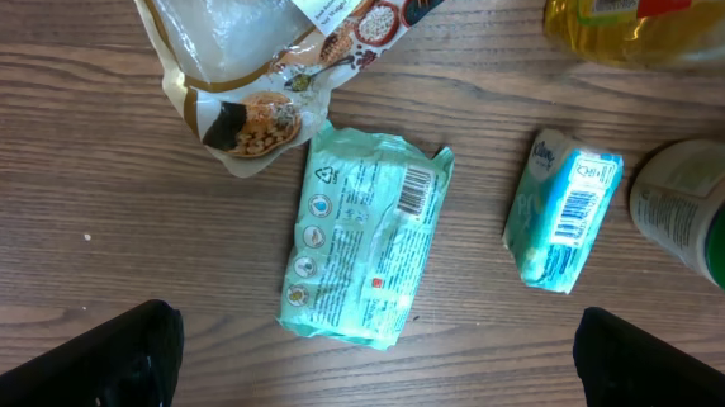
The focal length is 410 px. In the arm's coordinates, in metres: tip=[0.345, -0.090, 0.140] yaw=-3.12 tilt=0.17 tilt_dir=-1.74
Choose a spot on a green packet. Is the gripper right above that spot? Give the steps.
Green packet: pixel (375, 185)
Where the gripper would land: (366, 175)
Error right in the image ≈ 0.005 m
Error up in the image ≈ -0.006 m
Image right, in the arm's axes = (cos(yaw), sin(yaw)) = (cos(-3.12), sin(-3.12)) = (-1.000, -0.022)
Image up, in the arm's axes = (-sin(yaw), cos(yaw)) = (0.022, -1.000)
Move = error right × image right + error up × image up = 0.005 × (-1.000, -0.022) + (-0.006) × (0.022, -1.000) = (-0.005, 0.006) m
Target = tip + move = (0.345, -0.090) + (-0.005, 0.006) = (0.340, -0.084) m
Distance to move = √((-0.005)² + 0.006²) = 0.008 m
Lined up (within 0.02 m)? 0.008 < 0.02, so yes
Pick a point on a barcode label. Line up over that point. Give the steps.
Barcode label: pixel (417, 183)
Where the gripper would land: (366, 175)
Error right in the image ≈ 0.027 m
Error up in the image ≈ -0.005 m
Image right, in the arm's axes = (cos(yaw), sin(yaw)) = (cos(-3.12), sin(-3.12)) = (-1.000, -0.022)
Image up, in the arm's axes = (-sin(yaw), cos(yaw)) = (0.022, -1.000)
Move = error right × image right + error up × image up = 0.027 × (-1.000, -0.022) + (-0.005) × (0.022, -1.000) = (-0.027, 0.004) m
Target = tip + move = (0.345, -0.090) + (-0.027, 0.004) = (0.318, -0.086) m
Distance to move = √((-0.027)² + 0.004²) = 0.027 m
Already lined up (within 0.02 m)? 0.027 ≥ 0.02, so no
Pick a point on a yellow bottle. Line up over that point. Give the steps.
Yellow bottle: pixel (662, 9)
Where the gripper would land: (366, 175)
Error right in the image ≈ 0.095 m
Error up in the image ≈ 0.075 m
Image right, in the arm's axes = (cos(yaw), sin(yaw)) = (cos(-3.12), sin(-3.12)) = (-1.000, -0.022)
Image up, in the arm's axes = (-sin(yaw), cos(yaw)) = (0.022, -1.000)
Move = error right × image right + error up × image up = 0.095 × (-1.000, -0.022) + 0.075 × (0.022, -1.000) = (-0.093, -0.077) m
Target = tip + move = (0.345, -0.090) + (-0.093, -0.077) = (0.252, -0.167) m
Distance to move = √((-0.093)² + (-0.077)²) = 0.121 m
Already lined up (within 0.02 m)? 0.121 ≥ 0.02, so no
